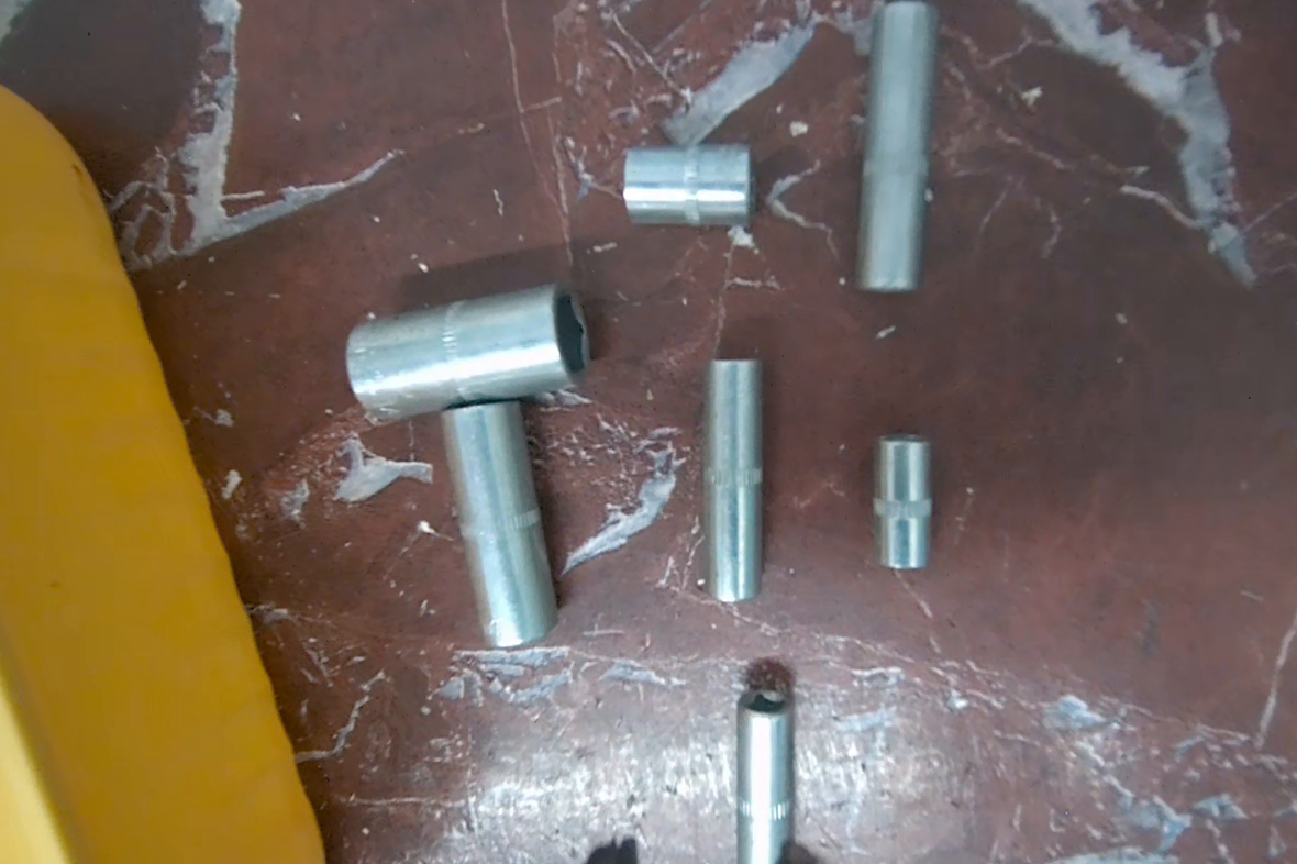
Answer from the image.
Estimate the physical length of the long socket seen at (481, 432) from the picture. 4.8 cm
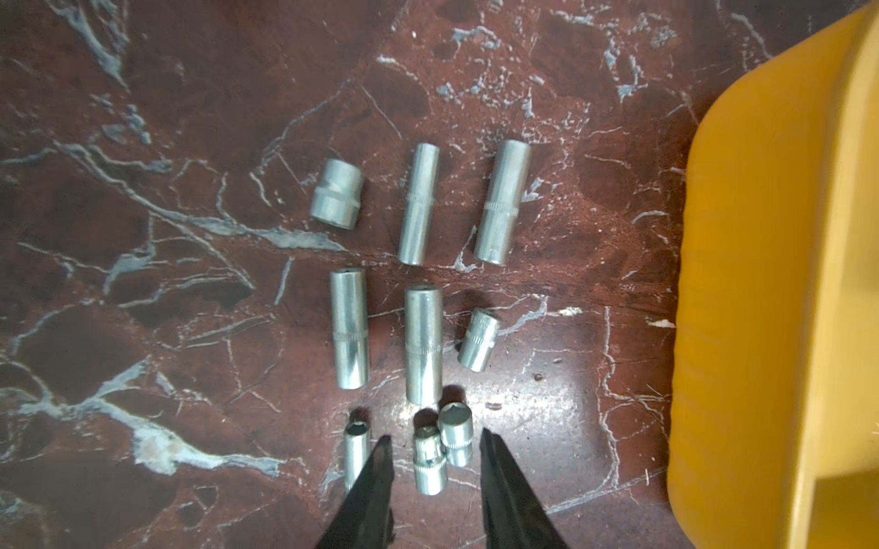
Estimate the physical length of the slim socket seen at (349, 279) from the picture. 4.9 cm
